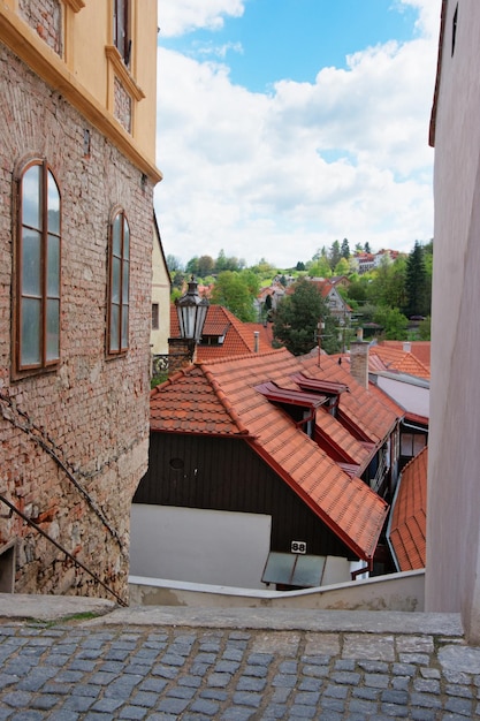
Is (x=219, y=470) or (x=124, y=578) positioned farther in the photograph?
(x=219, y=470)

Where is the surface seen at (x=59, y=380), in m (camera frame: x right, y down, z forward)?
(-1.58, 0.18, 5.62)

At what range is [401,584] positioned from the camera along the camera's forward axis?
9383 millimetres

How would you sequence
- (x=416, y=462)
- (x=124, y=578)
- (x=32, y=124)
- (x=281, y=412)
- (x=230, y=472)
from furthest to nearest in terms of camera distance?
1. (x=416, y=462)
2. (x=281, y=412)
3. (x=230, y=472)
4. (x=124, y=578)
5. (x=32, y=124)

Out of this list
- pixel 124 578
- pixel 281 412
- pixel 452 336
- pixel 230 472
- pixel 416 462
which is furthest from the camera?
pixel 416 462

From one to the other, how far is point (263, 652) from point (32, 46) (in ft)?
14.0

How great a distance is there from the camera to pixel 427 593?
773 cm

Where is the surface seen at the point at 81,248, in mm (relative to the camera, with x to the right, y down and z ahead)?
(-1483, -1048, 6004)

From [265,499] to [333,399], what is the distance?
225 inches

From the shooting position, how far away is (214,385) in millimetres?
11906

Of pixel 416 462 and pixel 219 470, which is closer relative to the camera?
pixel 219 470

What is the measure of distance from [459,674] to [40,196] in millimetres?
4314

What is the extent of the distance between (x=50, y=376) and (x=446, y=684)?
12.6ft

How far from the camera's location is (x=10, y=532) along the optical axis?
16.0 ft

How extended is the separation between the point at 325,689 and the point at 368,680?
223 mm

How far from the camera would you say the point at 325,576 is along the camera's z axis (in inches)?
411

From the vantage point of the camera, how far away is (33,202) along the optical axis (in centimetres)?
497

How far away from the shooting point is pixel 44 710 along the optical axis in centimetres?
284

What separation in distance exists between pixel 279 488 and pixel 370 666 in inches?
302

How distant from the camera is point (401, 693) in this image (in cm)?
290

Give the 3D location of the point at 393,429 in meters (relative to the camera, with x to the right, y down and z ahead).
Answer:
(4.90, 2.19, 20.58)

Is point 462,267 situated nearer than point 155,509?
Yes

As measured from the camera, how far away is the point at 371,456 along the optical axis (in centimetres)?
1510
